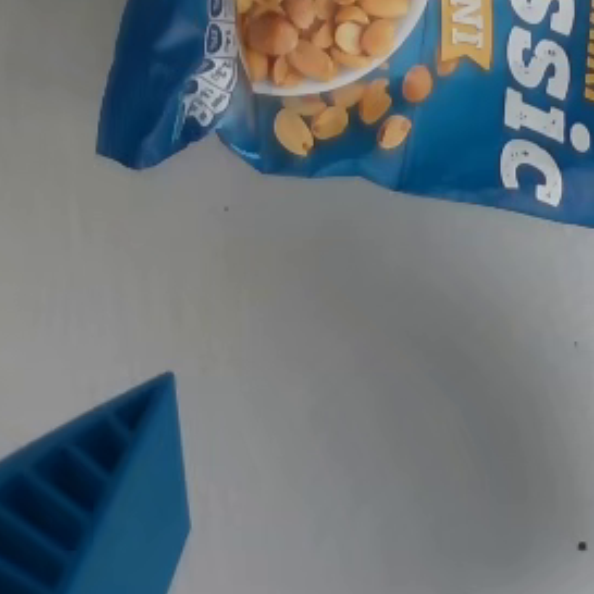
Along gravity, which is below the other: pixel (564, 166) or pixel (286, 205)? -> Pixel (286, 205).
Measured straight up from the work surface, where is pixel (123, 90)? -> 3.7cm.
